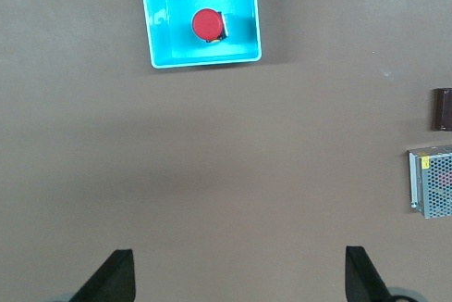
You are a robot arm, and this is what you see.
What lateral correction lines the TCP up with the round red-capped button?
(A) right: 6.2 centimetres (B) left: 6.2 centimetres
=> B
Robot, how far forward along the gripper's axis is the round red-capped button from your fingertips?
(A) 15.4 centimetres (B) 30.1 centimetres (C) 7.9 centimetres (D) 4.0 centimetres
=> B
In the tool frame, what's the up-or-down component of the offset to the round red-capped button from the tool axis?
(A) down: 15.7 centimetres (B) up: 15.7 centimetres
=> B
